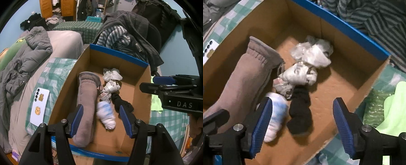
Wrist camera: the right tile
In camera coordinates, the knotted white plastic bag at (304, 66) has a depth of 24.6cm.
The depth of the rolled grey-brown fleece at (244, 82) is 21.3cm.
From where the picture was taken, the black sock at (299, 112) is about 23.2cm away.
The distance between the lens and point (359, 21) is 39.9cm.
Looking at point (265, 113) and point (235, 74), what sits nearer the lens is point (265, 113).
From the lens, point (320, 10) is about 19.3cm away.
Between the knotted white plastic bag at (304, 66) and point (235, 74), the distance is 12.1cm.
